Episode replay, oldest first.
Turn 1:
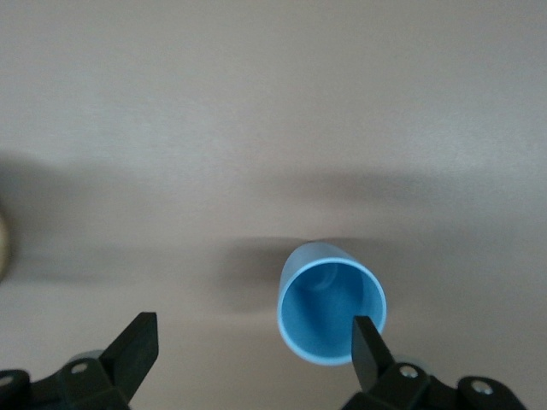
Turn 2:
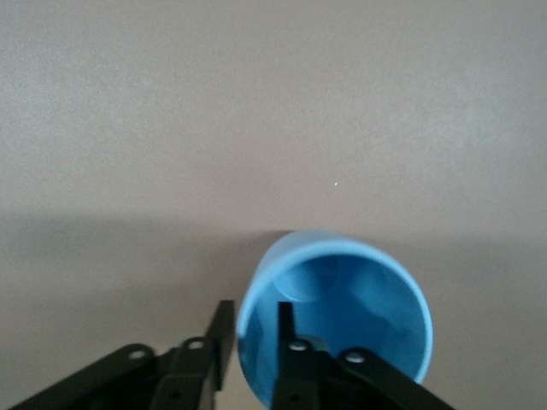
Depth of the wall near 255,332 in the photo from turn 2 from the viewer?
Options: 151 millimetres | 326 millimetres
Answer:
151 millimetres
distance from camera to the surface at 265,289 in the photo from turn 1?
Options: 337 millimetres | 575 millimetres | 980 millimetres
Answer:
337 millimetres
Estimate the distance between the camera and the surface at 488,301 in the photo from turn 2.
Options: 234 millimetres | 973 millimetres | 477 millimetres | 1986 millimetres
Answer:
234 millimetres
